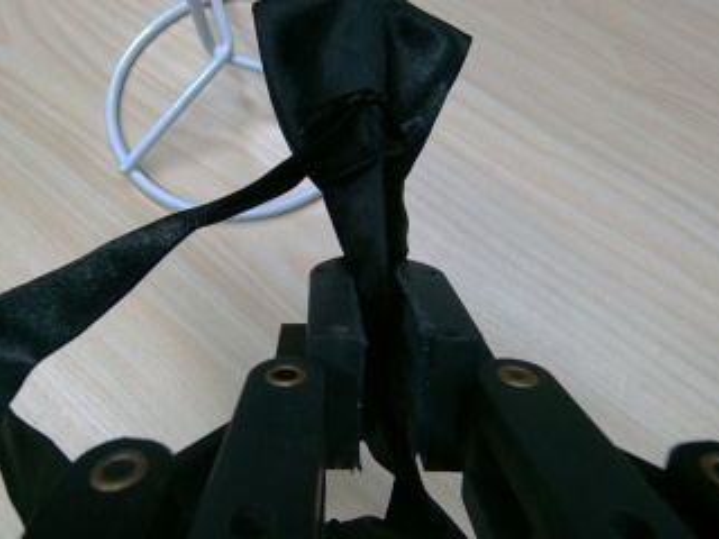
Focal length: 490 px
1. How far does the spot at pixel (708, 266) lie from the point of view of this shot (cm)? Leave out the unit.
21.6
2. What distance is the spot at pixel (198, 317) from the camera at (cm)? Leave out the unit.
20.5
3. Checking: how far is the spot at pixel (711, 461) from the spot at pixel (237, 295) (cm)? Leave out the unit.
17.6
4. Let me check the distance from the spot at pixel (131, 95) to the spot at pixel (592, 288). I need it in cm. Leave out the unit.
23.6
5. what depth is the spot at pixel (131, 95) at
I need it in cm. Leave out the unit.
24.0
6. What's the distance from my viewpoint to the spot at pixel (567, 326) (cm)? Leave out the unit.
20.7
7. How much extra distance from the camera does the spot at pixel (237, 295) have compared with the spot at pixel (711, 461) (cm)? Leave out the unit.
14.7
